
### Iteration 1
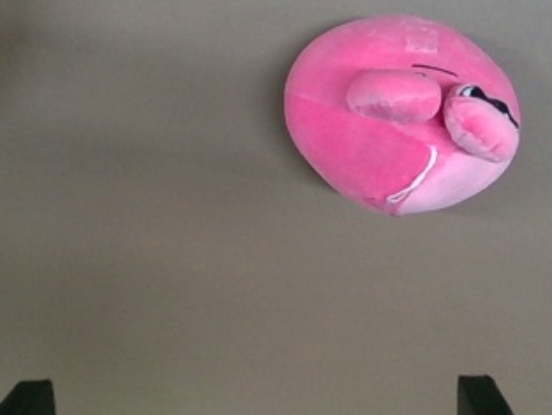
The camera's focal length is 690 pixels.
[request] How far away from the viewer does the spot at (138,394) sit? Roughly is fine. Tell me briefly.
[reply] The spot at (138,394) sits 73 cm from the camera.
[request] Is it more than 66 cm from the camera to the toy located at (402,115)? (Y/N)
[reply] N
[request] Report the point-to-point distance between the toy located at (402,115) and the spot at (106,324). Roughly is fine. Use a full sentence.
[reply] In the real scene, the toy located at (402,115) and the spot at (106,324) are separated by 41 cm, point to point.
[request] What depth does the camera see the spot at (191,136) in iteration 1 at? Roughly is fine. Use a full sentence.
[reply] The distance from the camera to the spot at (191,136) in iteration 1 is 63 cm.
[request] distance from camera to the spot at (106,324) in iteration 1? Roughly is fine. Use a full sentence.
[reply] The camera sees the spot at (106,324) in iteration 1 at a depth of 71 cm.

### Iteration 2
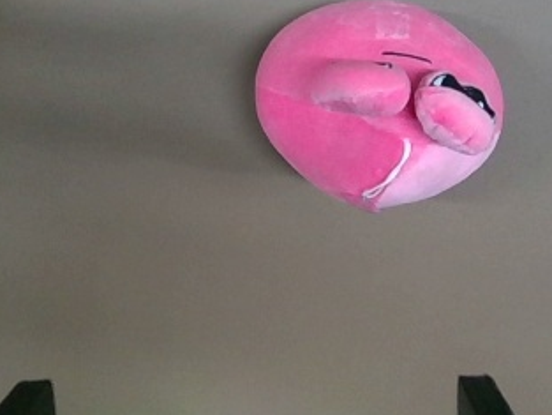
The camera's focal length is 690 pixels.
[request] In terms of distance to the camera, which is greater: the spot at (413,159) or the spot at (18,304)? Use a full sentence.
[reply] Of the spot at (413,159) and the spot at (18,304), the one with the larger depth is the spot at (18,304).
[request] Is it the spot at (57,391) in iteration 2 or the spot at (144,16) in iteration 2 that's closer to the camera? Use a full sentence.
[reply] Of the spot at (57,391) in iteration 2 and the spot at (144,16) in iteration 2, nearest the camera position is the spot at (144,16) in iteration 2.
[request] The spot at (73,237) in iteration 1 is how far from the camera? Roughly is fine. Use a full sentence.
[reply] The spot at (73,237) in iteration 1 appears at a camera distance of 68 cm.

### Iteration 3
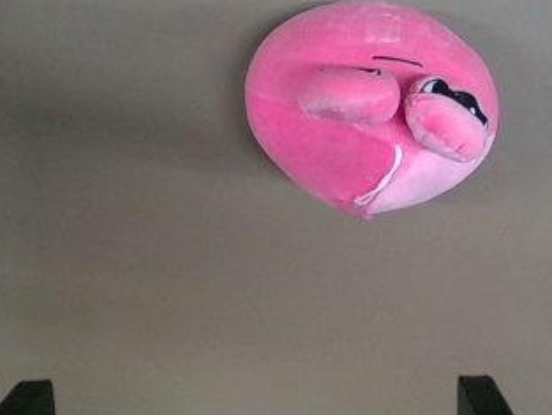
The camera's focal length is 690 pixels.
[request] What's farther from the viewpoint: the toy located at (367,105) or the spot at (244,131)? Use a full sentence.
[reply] Comparing the toy located at (367,105) with the spot at (244,131), the object at greater depth is the spot at (244,131).
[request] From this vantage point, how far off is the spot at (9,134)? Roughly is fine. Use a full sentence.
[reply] From the viewpoint of this photo, the spot at (9,134) is 62 cm away.
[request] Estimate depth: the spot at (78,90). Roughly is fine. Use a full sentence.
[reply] The camera sees the spot at (78,90) at a depth of 60 cm.

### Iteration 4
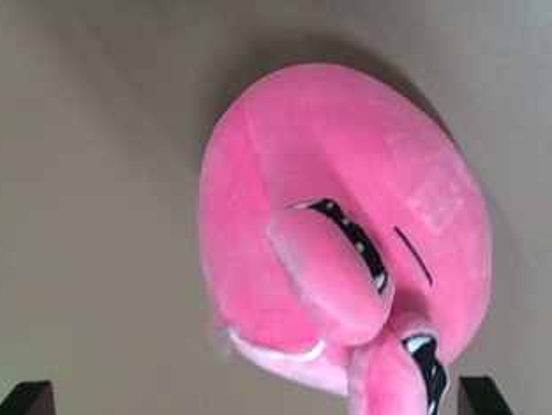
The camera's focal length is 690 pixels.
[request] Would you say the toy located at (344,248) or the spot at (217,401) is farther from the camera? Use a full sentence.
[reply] Of the toy located at (344,248) and the spot at (217,401), the one farther from the camera is the spot at (217,401).
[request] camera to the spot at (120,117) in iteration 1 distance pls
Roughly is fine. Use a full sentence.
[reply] The distance from the camera to the spot at (120,117) in iteration 1 comes out to 63 cm.
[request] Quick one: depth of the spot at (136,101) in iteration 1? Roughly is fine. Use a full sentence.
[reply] The spot at (136,101) in iteration 1 lies at roughly 63 cm from the camera.
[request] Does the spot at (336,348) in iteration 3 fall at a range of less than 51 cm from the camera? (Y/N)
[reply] N
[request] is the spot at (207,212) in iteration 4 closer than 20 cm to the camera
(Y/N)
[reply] N
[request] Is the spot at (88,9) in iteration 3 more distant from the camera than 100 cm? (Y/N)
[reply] N
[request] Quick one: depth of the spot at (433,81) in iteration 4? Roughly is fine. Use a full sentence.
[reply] The spot at (433,81) in iteration 4 sits 40 cm from the camera.
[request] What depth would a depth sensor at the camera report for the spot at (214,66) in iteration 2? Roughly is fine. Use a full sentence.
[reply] The spot at (214,66) in iteration 2 appears at a camera distance of 58 cm.
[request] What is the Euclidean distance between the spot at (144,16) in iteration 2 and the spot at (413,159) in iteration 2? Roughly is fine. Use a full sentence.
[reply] The 3D distance between the spot at (144,16) in iteration 2 and the spot at (413,159) in iteration 2 comes to 27 cm.
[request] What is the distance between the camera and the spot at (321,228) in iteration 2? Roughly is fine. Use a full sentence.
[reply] The spot at (321,228) in iteration 2 sits 63 cm from the camera.
